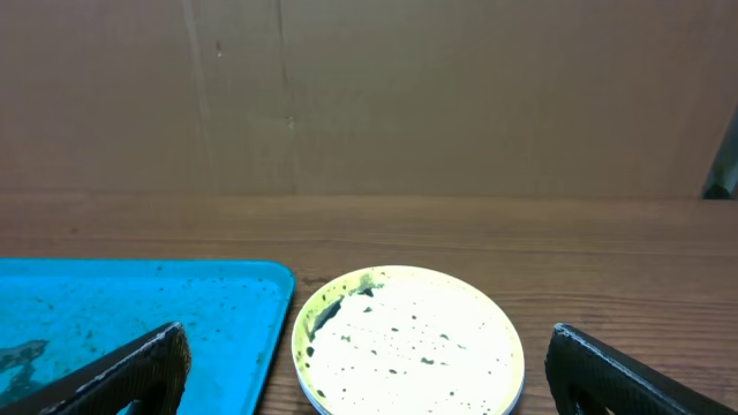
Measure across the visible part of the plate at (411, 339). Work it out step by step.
Real size ~ 18.4 cm
Opposite edges: (291, 340), (519, 340)
Size in pixels = 519 - 291 = 228 px
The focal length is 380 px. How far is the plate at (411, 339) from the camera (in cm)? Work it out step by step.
Depth = focal length * real size / size in pixels = 380 * 18.4 / 228 = 30.7 cm
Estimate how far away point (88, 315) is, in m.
0.366
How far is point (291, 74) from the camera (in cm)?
56.0
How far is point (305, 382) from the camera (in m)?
0.262
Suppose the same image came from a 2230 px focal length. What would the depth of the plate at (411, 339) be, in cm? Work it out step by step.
Depth = focal length * real size / size in pixels = 2230 * 18.4 / 228 = 180.0 cm
